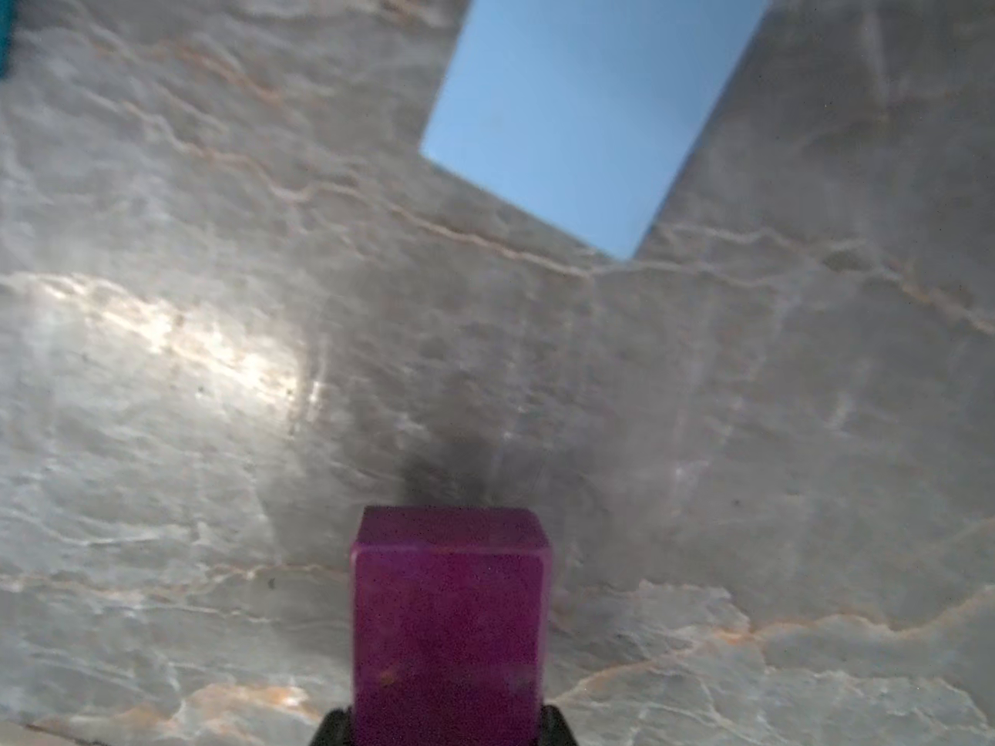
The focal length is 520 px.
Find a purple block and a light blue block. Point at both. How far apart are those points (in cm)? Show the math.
Purple block: at (452, 572), depth: about 7.3 cm
Light blue block: at (580, 90), depth: about 5.8 cm
Offset in the image plane: about 5.5 cm
Depth offset = 7.3 - 5.8 = 1.5 cm
Total distance = sqrt(offset in the image plane^2 + depth offset^2) = sqrt(5.5^2 + 1.5^2) = 5.7 cm
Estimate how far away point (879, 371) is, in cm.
8.6
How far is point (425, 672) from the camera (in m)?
0.078
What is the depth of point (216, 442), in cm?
9.0
